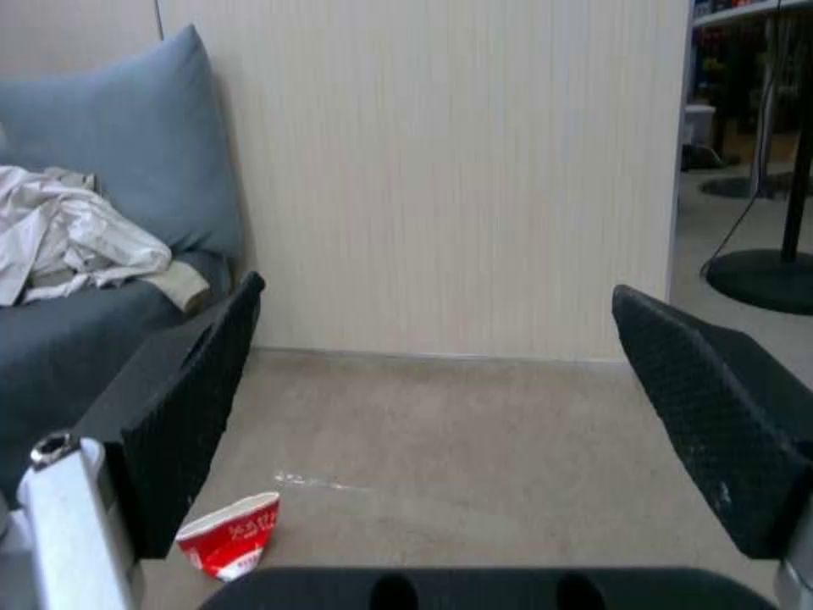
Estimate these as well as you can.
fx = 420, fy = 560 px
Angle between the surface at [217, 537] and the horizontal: 85 degrees
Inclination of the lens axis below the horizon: 21 degrees
